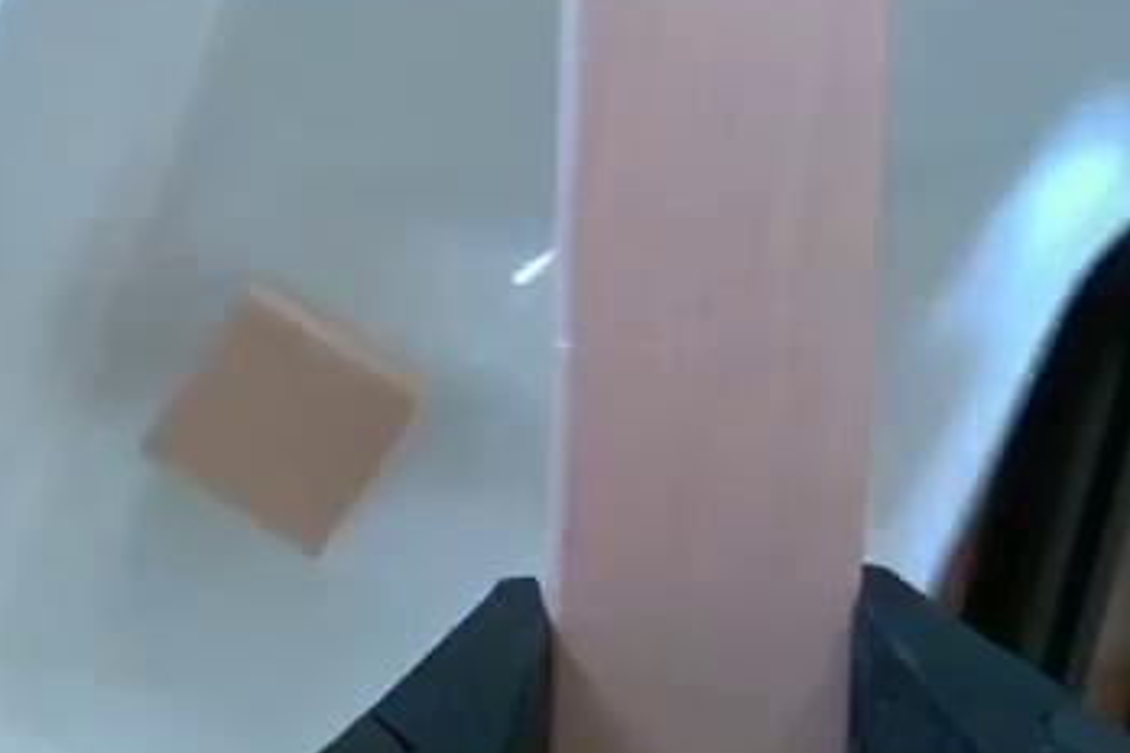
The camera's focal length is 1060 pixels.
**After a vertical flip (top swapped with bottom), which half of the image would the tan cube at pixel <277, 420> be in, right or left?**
left

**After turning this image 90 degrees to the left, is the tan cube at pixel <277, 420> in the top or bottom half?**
bottom

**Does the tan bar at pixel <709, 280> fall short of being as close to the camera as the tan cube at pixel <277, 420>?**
no

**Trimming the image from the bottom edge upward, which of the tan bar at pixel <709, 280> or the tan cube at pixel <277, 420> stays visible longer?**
the tan bar

